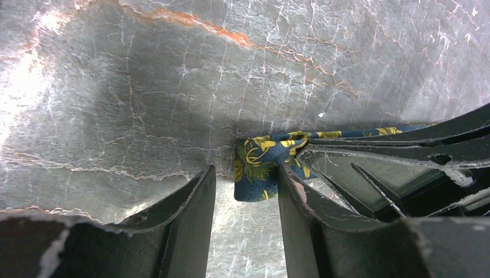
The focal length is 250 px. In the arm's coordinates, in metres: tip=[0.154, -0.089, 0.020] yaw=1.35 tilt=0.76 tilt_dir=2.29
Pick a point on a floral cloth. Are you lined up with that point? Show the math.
Floral cloth: at (262, 152)
Going straight down, the gripper lands at: (244, 170)
Error right in the picture ≈ 0.011 m
Error up in the picture ≈ 0.011 m
Picture right, in the arm's axes = (cos(yaw), sin(yaw)) = (cos(1.35), sin(1.35)) = (0.219, 0.976)
Picture up, in the arm's axes = (-sin(yaw), cos(yaw)) = (-0.976, 0.219)
Move = error right × picture right + error up × picture up = 0.011 × (0.219, 0.976) + 0.011 × (-0.976, 0.219) = (-0.008, 0.013) m
Target = tip + move = (0.154, -0.089) + (-0.008, 0.013) = (0.146, -0.076) m
Distance to move = √((-0.008)² + 0.013²) = 0.015 m
Lined up (within 0.02 m)? 0.015 < 0.02, so yes
